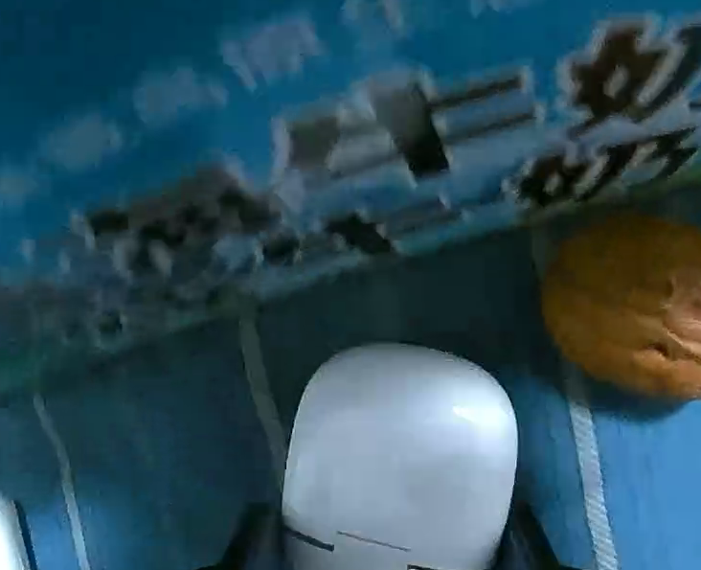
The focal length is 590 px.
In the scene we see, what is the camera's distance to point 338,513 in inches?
3.71

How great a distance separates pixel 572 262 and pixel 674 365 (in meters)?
0.025

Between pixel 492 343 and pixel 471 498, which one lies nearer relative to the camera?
pixel 471 498

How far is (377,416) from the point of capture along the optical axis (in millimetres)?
95

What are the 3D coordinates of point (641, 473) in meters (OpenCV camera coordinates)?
(0.056, 0.035, 0.100)

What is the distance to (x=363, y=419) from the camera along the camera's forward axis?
0.095 metres

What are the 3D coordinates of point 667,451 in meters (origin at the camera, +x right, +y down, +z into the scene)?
(0.062, 0.031, 0.100)

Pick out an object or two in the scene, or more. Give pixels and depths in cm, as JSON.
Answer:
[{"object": "white earbud case", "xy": [396, 479], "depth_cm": 9.2}, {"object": "walnut", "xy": [650, 316], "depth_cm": 8.9}]

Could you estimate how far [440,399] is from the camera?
0.094 m

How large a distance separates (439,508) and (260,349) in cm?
5.1

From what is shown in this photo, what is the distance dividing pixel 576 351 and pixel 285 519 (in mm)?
60

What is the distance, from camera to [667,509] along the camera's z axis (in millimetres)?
98

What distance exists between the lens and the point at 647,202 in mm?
105

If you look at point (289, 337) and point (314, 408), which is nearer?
point (314, 408)

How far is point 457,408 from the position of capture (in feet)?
0.307

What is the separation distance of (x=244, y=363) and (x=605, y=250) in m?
0.075

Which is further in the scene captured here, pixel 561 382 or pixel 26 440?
pixel 26 440

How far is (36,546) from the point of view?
12.6 centimetres
